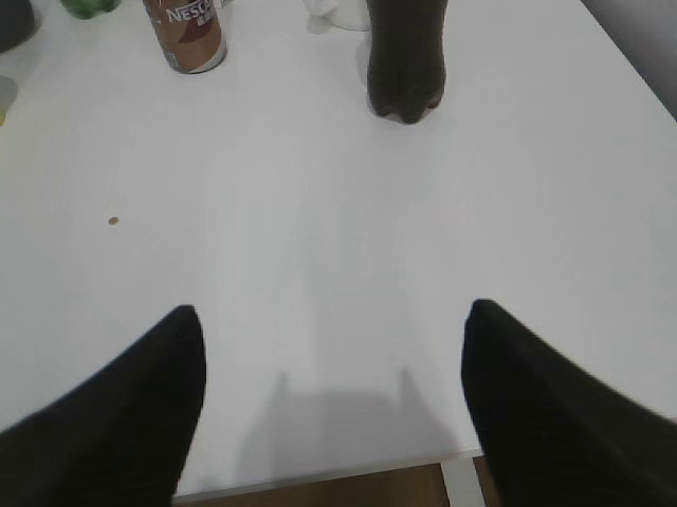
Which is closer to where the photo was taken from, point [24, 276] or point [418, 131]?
Point [24, 276]
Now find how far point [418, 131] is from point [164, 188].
Approx. 18.3 cm
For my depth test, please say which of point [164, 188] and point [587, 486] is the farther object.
Point [164, 188]
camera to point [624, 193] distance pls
Approx. 32.7 cm
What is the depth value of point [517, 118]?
Approx. 37.6 cm
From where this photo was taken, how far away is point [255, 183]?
Approx. 35.5 cm
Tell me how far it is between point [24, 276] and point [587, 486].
Approx. 33.6 cm
